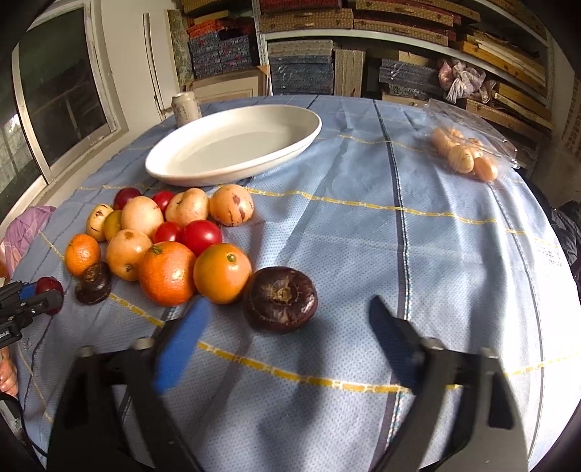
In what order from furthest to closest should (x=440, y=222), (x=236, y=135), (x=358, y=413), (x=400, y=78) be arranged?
(x=400, y=78) > (x=236, y=135) > (x=440, y=222) > (x=358, y=413)

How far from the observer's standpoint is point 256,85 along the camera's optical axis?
1.115 m

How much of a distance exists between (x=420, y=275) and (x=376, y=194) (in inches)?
3.92

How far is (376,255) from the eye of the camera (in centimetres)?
16.0

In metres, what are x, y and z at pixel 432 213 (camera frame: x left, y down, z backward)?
(-0.143, -0.025, -0.185)

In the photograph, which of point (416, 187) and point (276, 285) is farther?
point (416, 187)

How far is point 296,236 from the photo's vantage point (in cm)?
18.0

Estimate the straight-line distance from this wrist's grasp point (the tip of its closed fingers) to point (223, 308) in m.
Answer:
0.047

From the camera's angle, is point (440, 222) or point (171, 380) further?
point (440, 222)

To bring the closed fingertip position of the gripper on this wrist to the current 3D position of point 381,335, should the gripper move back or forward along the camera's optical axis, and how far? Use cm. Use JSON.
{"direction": "back", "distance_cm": 4.2}

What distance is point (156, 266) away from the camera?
12.4cm

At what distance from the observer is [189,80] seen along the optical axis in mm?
1262

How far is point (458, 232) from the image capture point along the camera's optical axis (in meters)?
0.165

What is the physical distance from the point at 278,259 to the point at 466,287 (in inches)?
5.99

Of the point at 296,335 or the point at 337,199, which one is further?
the point at 337,199

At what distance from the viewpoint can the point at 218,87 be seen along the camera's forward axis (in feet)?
3.858

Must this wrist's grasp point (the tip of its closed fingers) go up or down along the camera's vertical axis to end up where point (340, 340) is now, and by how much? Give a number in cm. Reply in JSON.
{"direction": "down", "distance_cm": 2.3}

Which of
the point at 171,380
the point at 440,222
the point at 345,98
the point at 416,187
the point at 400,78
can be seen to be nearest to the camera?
the point at 171,380

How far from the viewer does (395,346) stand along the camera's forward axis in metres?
0.072

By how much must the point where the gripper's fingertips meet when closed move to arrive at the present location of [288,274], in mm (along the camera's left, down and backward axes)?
(1, -15, -2)

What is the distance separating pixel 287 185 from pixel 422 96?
4.093ft

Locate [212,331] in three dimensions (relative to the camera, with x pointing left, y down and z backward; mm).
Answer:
(48, 60, -129)

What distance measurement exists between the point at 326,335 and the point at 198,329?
73mm

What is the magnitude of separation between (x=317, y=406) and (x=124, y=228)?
0.206 m

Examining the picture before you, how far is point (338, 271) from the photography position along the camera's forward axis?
154 millimetres

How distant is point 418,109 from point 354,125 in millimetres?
318

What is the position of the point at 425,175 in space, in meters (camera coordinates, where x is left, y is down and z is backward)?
(-0.172, -0.078, -0.231)
